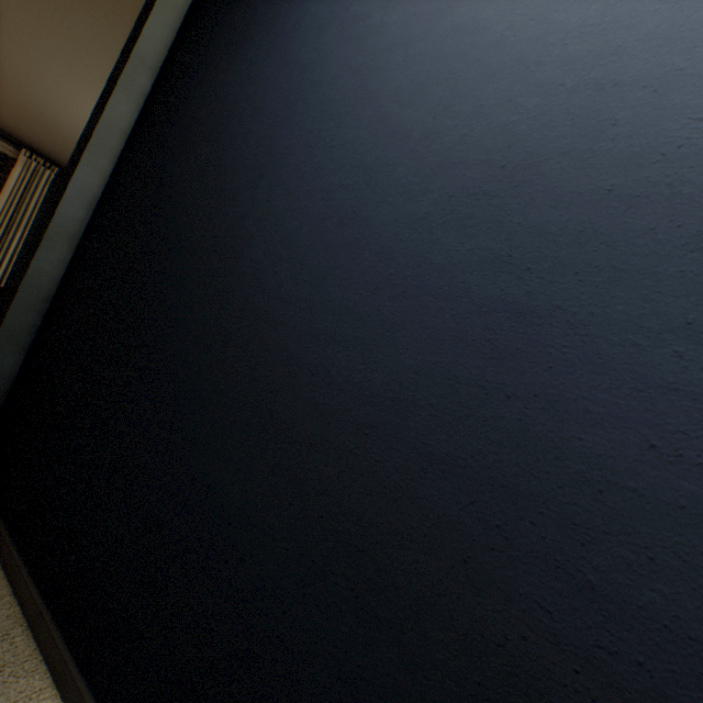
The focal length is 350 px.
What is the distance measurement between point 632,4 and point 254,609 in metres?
1.17

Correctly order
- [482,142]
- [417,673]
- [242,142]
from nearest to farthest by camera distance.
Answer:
1. [417,673]
2. [482,142]
3. [242,142]

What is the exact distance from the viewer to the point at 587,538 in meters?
0.42

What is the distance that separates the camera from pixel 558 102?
0.58 metres

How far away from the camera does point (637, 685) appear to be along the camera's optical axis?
37cm

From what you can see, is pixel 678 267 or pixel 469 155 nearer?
pixel 678 267

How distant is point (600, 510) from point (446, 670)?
28 centimetres

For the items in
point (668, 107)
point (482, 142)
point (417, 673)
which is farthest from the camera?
point (482, 142)

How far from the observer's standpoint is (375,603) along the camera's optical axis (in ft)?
1.68

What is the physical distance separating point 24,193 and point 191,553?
23.9 ft

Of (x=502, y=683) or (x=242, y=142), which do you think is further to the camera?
(x=242, y=142)

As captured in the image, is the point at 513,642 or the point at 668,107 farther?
the point at 668,107

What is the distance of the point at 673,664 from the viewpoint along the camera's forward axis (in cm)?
36

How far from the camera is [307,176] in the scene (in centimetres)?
83

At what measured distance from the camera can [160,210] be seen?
114 centimetres

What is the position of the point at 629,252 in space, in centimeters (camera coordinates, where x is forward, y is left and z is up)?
(47, -37, 13)

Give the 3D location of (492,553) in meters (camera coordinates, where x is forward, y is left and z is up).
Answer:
(0.46, -0.18, -0.26)

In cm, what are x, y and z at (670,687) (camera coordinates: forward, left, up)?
(36, -32, -34)

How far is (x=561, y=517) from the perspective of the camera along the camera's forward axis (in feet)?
1.42

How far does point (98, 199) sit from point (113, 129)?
280 millimetres

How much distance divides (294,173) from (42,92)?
4.66m

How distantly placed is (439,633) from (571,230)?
0.59 m

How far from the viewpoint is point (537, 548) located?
0.44 meters
